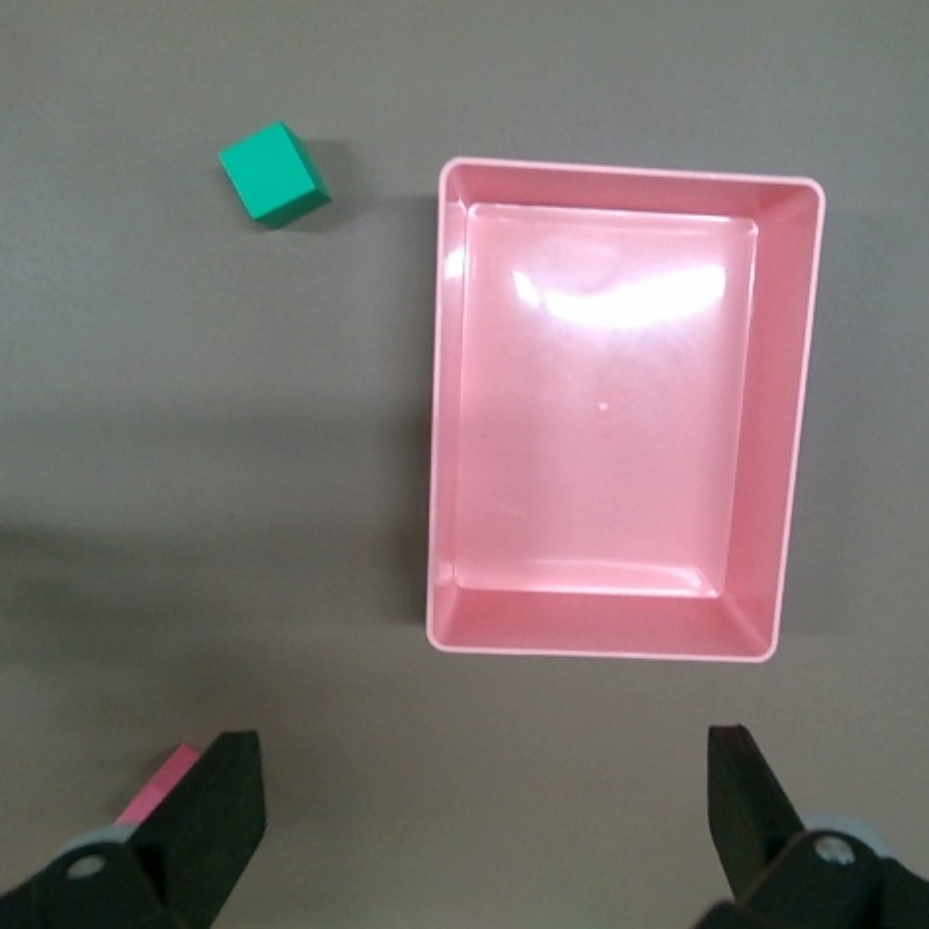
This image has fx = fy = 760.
(1) Would someone who claims the green cube at pixel (271,173) lies right of the image centre be mistaken?
Solution: Yes
(2) To slip past the pink tray at pixel (624,310) without contact, should the gripper travel along the right or left part of the frame?
Solution: Left
